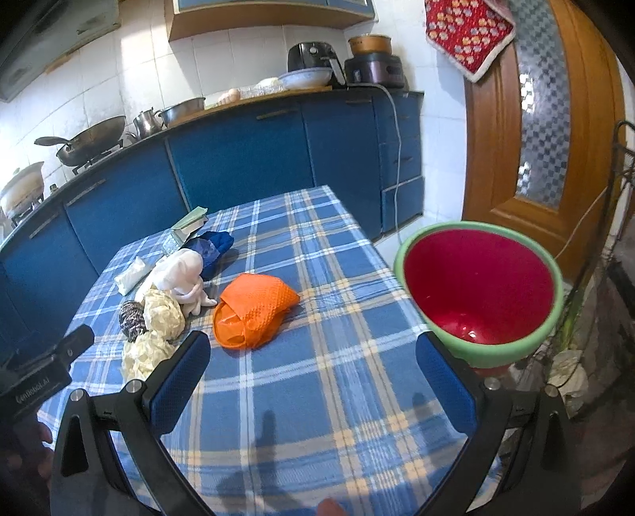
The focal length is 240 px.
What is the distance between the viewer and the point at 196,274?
24.9cm

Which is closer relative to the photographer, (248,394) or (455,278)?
(248,394)

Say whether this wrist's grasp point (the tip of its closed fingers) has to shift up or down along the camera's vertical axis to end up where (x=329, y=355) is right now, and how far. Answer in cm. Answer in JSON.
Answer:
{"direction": "down", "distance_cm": 4.0}

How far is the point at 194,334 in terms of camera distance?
0.321 ft

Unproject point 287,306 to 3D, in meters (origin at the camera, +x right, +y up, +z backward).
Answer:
(-0.025, -0.040, -0.220)

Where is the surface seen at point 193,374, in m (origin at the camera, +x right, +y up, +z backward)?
(-0.051, -0.047, -0.085)

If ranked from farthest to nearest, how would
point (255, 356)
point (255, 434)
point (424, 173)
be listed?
point (424, 173) > point (255, 356) > point (255, 434)

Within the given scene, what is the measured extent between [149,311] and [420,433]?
25.7 centimetres

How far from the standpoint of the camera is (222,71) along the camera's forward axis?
88.3 centimetres

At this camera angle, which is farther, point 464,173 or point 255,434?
point 464,173

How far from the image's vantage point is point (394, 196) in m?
1.214

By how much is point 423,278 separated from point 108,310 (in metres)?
0.542

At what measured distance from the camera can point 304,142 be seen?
2.650 feet

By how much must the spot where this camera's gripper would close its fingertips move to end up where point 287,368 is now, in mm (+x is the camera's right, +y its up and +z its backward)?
(-23, -51, -57)

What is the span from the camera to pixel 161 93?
2.535 ft

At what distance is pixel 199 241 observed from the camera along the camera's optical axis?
0.300m

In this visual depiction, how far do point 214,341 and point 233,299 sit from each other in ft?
0.157

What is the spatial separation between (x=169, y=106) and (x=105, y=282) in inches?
37.10

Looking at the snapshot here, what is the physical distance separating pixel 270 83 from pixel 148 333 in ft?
3.549

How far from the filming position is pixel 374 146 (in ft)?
3.288

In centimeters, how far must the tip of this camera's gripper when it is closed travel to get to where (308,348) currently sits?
8.0

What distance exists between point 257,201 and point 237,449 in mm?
478

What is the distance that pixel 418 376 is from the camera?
15.6 centimetres

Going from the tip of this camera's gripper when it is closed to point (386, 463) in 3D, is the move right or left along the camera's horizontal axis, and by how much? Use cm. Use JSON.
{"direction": "right", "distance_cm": 4.5}

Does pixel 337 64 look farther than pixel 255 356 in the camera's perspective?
Yes

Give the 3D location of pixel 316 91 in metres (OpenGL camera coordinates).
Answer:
(0.006, 0.617, -0.722)

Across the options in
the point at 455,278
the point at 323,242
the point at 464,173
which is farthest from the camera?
the point at 464,173
